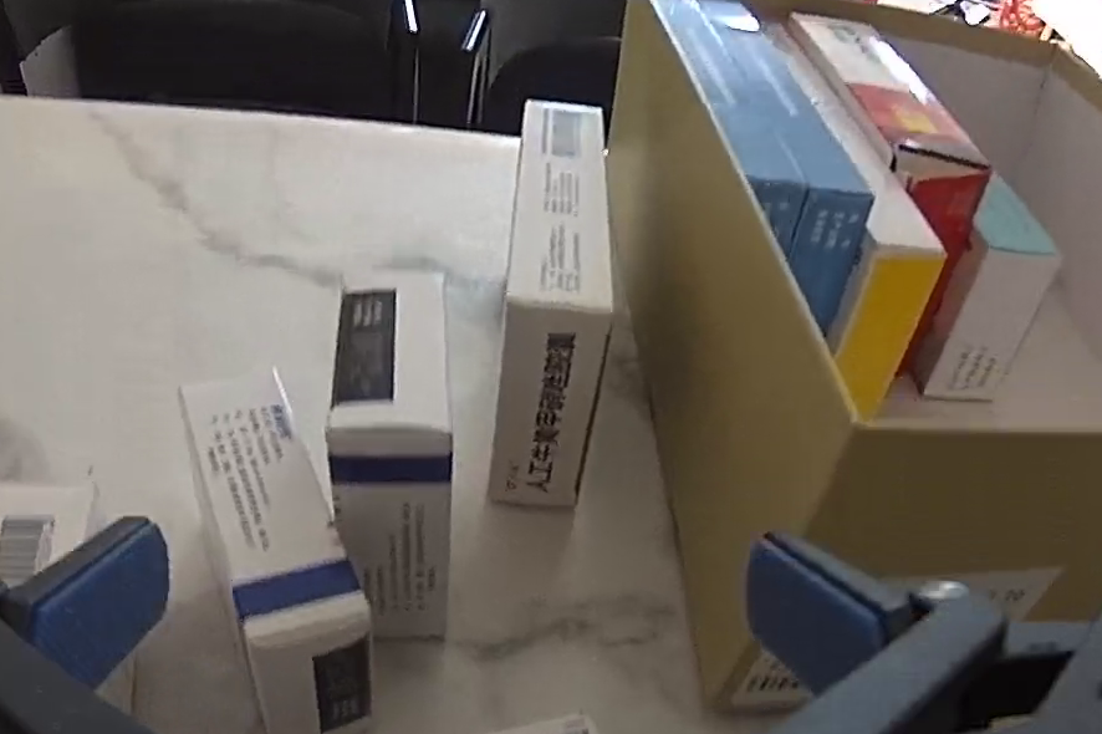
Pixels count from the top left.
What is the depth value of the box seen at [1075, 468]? 16.9 cm
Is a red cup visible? no
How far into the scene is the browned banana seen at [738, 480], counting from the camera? can't see any browned banana
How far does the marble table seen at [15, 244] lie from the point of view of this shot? 37.9 cm
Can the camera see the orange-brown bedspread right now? no
